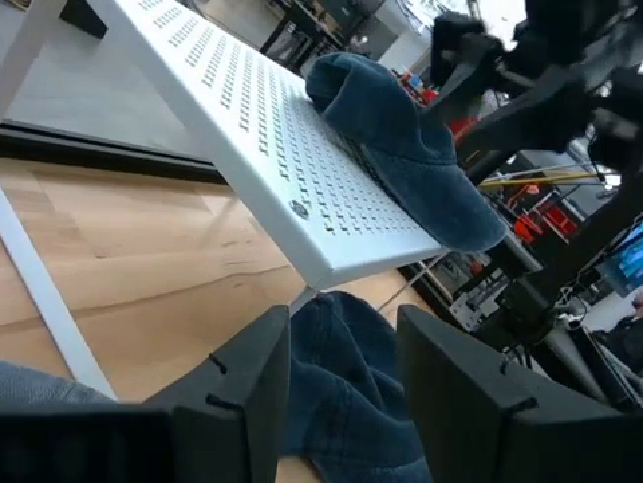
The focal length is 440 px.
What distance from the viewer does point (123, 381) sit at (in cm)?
24.0

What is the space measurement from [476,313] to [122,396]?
687mm

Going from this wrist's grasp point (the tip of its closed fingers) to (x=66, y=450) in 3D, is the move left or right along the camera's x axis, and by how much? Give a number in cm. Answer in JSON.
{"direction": "left", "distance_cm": 2.7}

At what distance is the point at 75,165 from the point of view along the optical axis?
0.34 metres

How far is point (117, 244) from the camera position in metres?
0.31

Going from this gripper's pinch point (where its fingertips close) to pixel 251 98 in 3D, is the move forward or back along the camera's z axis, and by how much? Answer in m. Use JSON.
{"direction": "forward", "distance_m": 0.136}

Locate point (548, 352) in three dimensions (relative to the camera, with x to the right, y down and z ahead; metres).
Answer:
(0.486, 0.237, 0.941)

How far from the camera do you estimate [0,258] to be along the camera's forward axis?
24.0cm

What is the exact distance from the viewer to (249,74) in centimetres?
29.0

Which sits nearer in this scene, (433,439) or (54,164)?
(433,439)

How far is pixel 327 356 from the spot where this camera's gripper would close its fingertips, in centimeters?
23.3

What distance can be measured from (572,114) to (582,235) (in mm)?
404

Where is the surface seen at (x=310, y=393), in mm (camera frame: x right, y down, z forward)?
(-8, 103, 292)

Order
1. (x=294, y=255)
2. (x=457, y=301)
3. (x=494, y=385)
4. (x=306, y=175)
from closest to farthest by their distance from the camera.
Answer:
(x=494, y=385) → (x=294, y=255) → (x=306, y=175) → (x=457, y=301)

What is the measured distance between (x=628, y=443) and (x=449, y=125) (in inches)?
12.25

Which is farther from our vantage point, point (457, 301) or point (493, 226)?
point (457, 301)

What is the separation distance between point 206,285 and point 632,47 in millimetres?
349

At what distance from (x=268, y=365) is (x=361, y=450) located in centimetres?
25.2

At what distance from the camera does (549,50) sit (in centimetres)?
30.0

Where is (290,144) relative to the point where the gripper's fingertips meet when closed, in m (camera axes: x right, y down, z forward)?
(-0.023, -0.072, 0.123)

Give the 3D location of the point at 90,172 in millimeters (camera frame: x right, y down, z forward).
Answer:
(-190, -57, 348)

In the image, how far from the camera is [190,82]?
0.19 m

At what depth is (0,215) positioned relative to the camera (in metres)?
0.26

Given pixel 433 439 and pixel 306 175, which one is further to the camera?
pixel 306 175

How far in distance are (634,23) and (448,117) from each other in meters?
0.13

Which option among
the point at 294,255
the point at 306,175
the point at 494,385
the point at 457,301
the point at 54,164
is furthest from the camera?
the point at 457,301

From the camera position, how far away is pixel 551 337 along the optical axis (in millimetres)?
974
